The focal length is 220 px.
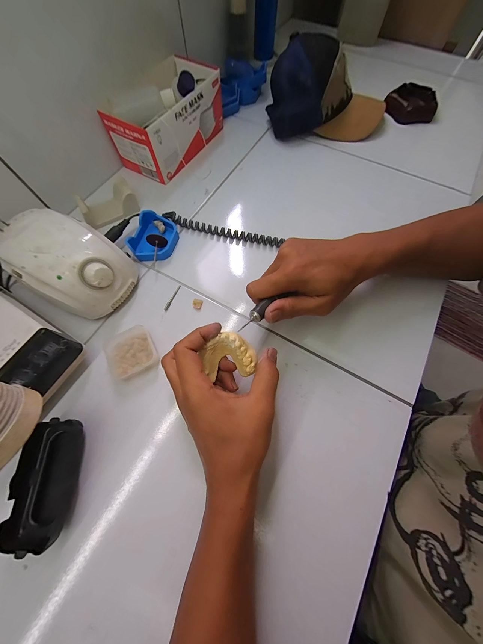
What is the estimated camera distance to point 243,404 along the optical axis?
19.5cm

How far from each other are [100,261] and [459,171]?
1476 millimetres

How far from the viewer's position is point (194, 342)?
0.709 ft

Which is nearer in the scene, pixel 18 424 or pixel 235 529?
pixel 18 424

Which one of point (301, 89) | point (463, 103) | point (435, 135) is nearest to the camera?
point (301, 89)

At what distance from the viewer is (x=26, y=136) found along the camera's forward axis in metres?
0.446

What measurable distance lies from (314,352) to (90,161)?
0.544 meters

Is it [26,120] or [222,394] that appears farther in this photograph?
[26,120]

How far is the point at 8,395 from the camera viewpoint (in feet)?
0.502

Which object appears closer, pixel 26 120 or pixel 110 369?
pixel 110 369

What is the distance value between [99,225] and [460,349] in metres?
1.578

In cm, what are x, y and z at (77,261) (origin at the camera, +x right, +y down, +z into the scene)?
(-19.3, -7.1, 25.6)

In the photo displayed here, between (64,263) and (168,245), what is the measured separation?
13.3 centimetres

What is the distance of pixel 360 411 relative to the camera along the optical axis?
0.864ft

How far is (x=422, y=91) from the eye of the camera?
18.87 inches

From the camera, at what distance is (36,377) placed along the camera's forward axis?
231 mm

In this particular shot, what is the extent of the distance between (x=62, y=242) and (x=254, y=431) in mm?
299

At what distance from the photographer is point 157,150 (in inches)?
13.92

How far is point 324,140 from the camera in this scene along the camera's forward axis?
1.450ft

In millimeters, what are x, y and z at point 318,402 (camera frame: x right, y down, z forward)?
(94, 99, 266)

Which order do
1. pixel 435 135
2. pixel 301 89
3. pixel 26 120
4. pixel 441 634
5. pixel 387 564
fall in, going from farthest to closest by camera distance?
pixel 435 135, pixel 26 120, pixel 301 89, pixel 387 564, pixel 441 634

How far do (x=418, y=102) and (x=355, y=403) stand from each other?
65.3 centimetres

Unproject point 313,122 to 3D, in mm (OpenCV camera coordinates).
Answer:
(141, -390, 428)
